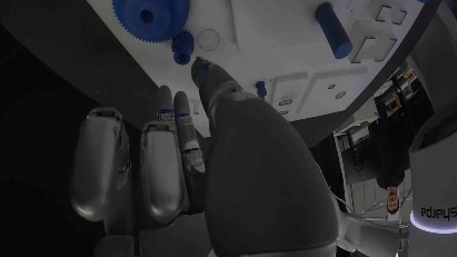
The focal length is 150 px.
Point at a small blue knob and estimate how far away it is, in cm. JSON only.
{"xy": [182, 42], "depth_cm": 12.2}
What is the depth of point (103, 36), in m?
0.120
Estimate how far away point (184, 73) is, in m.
0.180
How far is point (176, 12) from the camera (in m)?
0.101
